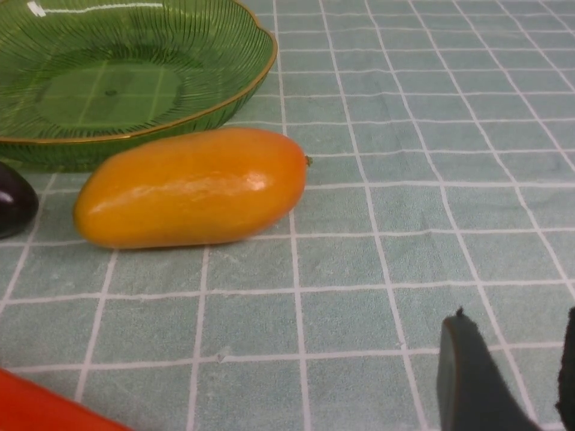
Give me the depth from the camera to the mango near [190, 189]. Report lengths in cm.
26

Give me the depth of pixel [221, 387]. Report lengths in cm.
24

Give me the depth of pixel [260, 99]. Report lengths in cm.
42

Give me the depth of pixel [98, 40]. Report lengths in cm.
48

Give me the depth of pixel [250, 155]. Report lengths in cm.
27

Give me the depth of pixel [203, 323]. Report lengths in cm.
26

